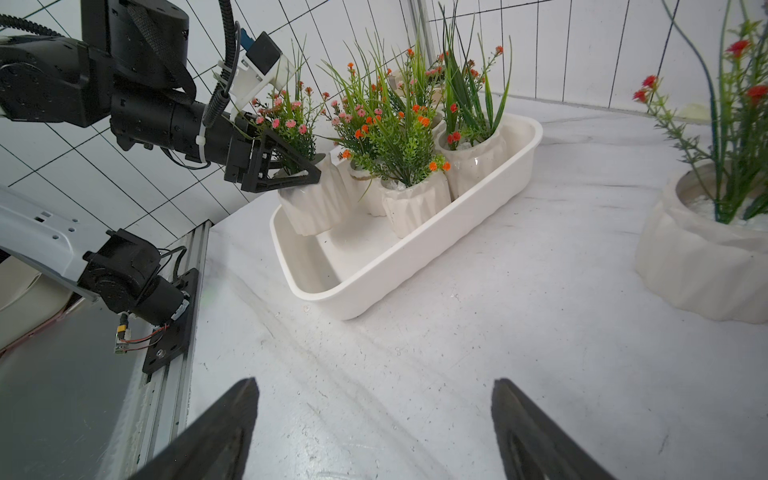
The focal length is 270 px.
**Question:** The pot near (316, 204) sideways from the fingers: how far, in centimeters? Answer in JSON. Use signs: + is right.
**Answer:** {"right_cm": -7.6}

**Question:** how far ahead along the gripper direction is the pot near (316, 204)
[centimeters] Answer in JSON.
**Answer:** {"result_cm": 26.7}

